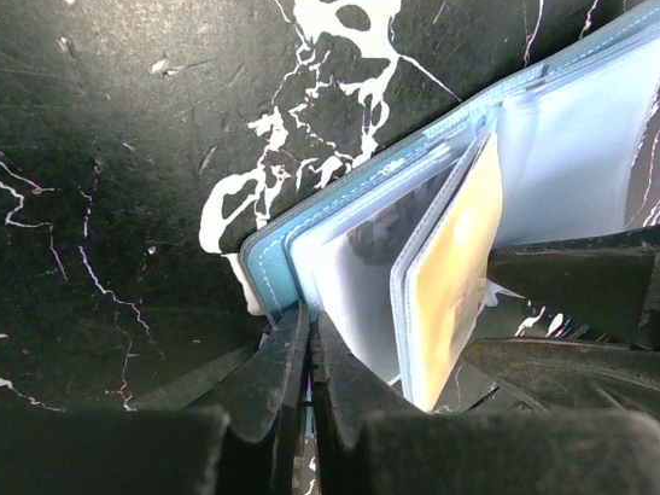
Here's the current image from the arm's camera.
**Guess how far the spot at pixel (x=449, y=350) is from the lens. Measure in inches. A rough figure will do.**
7 in.

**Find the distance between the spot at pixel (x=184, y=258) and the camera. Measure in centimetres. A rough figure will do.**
12 cm.

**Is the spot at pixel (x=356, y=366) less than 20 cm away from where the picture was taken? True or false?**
True.

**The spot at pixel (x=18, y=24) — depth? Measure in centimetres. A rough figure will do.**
7 cm.

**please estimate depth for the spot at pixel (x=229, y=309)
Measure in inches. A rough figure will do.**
5 in.

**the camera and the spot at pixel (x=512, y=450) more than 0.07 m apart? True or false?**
False.

